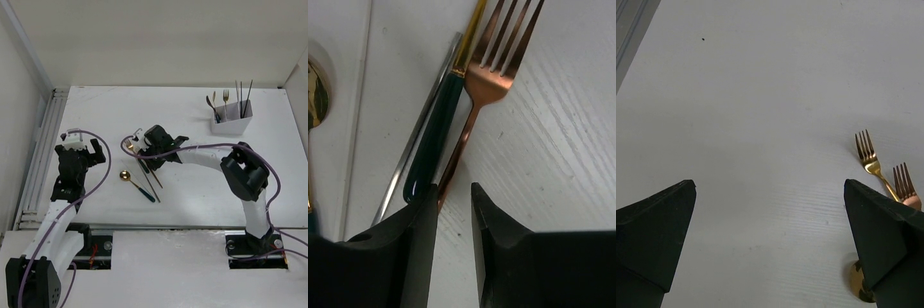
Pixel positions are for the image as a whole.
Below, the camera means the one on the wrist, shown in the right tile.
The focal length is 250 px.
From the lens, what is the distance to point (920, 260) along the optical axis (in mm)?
69

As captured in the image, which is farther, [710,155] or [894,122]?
[894,122]

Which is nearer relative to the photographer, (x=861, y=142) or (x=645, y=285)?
(x=645, y=285)

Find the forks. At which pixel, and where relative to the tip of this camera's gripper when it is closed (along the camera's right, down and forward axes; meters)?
(867, 151), offset (0.128, -0.022, 0.171)

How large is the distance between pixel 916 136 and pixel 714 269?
0.31 metres

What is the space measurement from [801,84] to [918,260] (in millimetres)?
319

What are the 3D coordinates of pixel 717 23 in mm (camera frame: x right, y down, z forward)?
(-81, -203, 394)

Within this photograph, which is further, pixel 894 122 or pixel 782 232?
pixel 894 122

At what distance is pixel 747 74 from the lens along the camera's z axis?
1.177ft

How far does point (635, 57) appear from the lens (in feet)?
1.15

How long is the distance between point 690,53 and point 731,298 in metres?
0.32

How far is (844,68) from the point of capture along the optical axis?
0.38 metres

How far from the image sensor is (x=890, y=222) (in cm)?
8.7

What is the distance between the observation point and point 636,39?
38.4 centimetres

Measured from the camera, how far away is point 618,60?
368mm

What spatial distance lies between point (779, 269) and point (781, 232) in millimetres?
39

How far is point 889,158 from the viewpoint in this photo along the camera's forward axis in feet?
1.07

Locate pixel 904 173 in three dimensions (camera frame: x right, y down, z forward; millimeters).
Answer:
(174, 25, 316)
